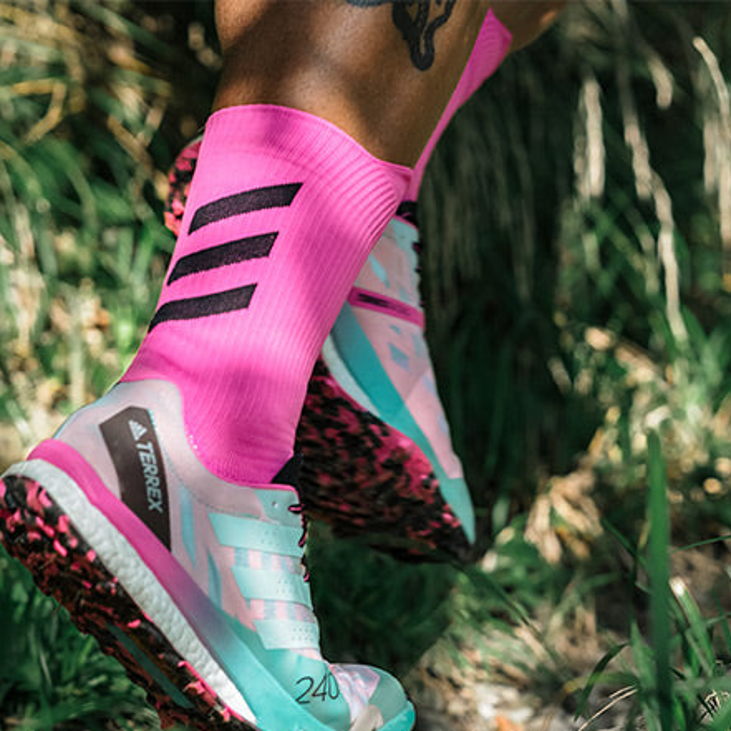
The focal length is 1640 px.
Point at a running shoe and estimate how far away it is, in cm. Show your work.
Pixel: (375, 408)
Endpoints: (196, 140), (428, 557)
Span in pixels = √((428 - 196)² + (557 - 140)²) = 477 px
Real span ≈ 32.6 cm
Depth = focal length × real span / span in pixels = 1640 × 32.6 / 477 = 112.1 cm
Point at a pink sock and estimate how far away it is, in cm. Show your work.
Pixel: (262, 277)
Endpoints: (209, 466), (309, 115)
Span in pixels = √((309 - 209)² + (466 - 115)²) = 365 px
Real span ≈ 20.2 cm
Depth = focal length × real span / span in pixels = 1640 × 20.2 / 365 = 90.8 cm
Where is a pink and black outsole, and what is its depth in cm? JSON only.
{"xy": [125, 615], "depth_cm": 86.7}
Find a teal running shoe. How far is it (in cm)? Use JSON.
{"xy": [193, 585], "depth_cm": 88.8}
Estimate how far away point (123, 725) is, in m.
1.08
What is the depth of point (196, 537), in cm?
89.7
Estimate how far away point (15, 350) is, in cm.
150.7
